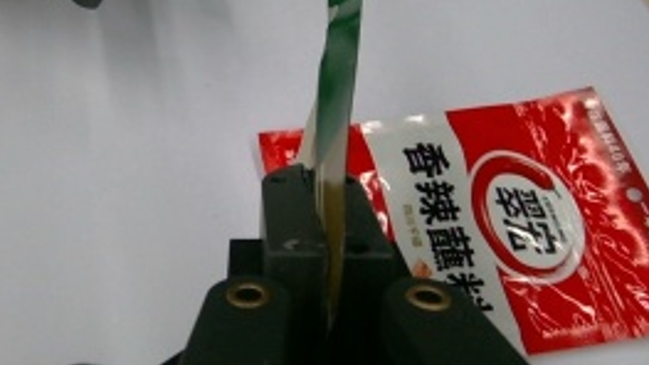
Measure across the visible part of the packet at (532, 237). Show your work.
Real size ≈ 15.6 cm
Edges: (512, 104), (550, 348)
Apparent size = √((550 − 512)² + (348 − 104)²) = 247 px
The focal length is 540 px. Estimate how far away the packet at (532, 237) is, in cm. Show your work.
Depth = focal length × real size ÷ apparent size = 540 × 15.6 ÷ 247 = 34.1 cm
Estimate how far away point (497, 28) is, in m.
0.39
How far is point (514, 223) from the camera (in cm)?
32.1
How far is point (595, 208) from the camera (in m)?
0.32
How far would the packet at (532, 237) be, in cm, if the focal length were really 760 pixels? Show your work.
Depth = focal length × real size ÷ apparent size = 760 × 15.6 ÷ 247 = 48.0 cm
